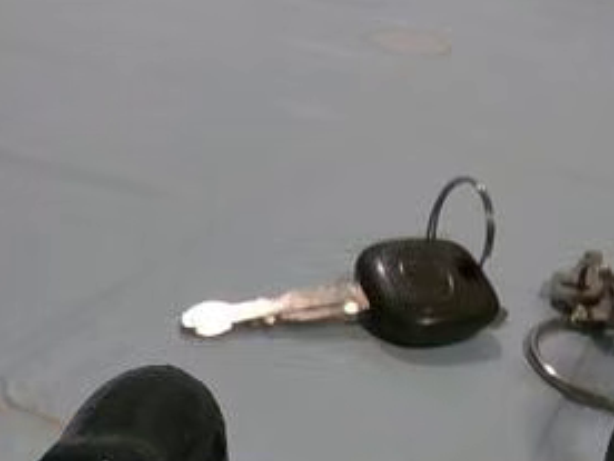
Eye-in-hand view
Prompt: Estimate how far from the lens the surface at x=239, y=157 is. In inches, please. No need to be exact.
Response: It's 12in away.

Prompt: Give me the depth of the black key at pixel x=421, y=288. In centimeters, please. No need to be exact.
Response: Depth: 22cm.

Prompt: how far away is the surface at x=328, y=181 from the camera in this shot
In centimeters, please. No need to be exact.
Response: It's roughly 30cm from the lens.

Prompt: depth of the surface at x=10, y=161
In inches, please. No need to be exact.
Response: 11in.

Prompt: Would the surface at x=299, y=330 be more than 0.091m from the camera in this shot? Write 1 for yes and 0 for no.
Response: 1

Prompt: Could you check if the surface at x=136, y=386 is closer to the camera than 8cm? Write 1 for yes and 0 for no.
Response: 0

